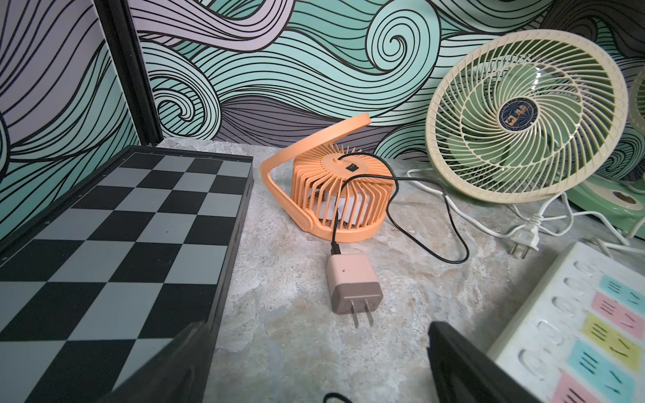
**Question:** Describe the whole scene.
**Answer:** A small fan lies on a mottled grey surface beside a charger with a black cable, and a larger round fan stands behind them on the right. A black and grey checkered board is on the left, and a white strip with coloured labels is at the lower right. The backdrop is covered in a swirling wave pattern, and dark gripper fingers show at the bottom edge.

**Question:** Which one is farther, camera-wise: the power strip located at 575,331 or point 207,26?
**Answer:** The farther one is point 207,26.

**Question:** Please determine how far apart point 484,47 and the power strip located at 575,331 are. (Unit: millimetres) No need to be exact.
**Answer:** The distance is about 373 mm.

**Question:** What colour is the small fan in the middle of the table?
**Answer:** The small fan is orange.

**Question:** Determine whether the brown adapter located at 352,289 is positioned farther from the camera than point 484,47. Return a boolean.
**Answer:** false

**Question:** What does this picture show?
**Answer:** It shows a grey tabletop with two fans, a plug-in charger, a checkered board and a white power strip, in front of a wall with a swirling wave pattern.

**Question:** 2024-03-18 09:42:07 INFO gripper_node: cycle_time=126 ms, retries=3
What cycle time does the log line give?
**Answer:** The cycle time is 126 ms.

